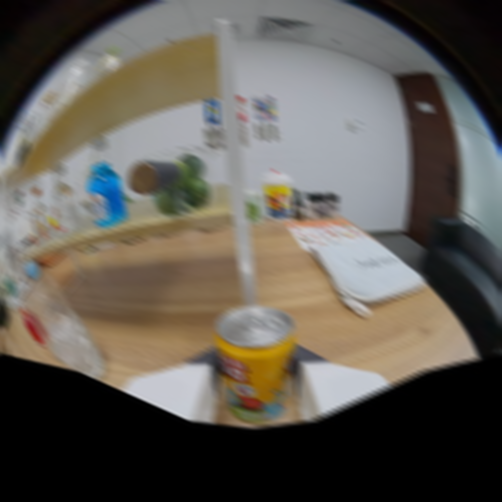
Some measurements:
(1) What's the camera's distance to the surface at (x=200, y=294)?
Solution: Approx. 31.4 centimeters.
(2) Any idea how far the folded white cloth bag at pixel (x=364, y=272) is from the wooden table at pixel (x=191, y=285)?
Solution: Approx. 30.3 centimeters.
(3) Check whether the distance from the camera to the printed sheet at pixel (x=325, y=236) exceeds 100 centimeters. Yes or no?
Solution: No.
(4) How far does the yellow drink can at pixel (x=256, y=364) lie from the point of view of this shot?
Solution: Approx. 9.5 centimeters.
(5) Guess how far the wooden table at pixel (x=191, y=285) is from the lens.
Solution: Approx. 33.8 centimeters.
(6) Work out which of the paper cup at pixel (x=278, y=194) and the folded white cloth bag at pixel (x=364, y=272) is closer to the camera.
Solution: The folded white cloth bag.
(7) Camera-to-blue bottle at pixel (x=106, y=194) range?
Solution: Approx. 14.6 centimeters.
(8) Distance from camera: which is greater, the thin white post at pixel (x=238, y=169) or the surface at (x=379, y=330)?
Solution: The surface at (x=379, y=330).
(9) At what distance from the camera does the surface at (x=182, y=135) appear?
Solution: Approx. 160.9 centimeters.
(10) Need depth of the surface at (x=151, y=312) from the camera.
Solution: Approx. 27.5 centimeters.
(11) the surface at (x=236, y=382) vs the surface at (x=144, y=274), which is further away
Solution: The surface at (x=144, y=274).
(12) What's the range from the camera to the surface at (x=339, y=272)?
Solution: Approx. 30.2 centimeters.
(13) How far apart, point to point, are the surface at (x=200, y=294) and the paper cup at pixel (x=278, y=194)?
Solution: Approx. 38.8 centimeters.
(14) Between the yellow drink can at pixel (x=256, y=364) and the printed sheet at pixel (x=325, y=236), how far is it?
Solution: Approx. 44.7 centimeters.
